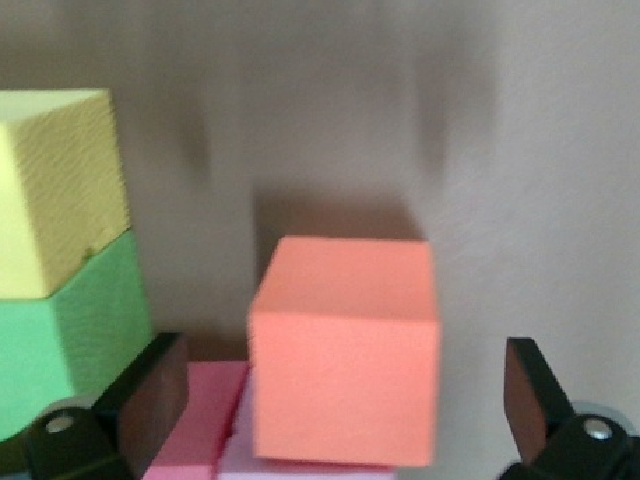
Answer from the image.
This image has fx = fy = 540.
Calculate the tool-frame translation, excluding approach, that aligns the gripper with the yellow block @ (28, 192). (Unit: centimetres)

9.7 left / 5.2 up

Where does the orange block @ (344, 318) sit laterally compared with the fingertips (centimetres)?

0.1 left

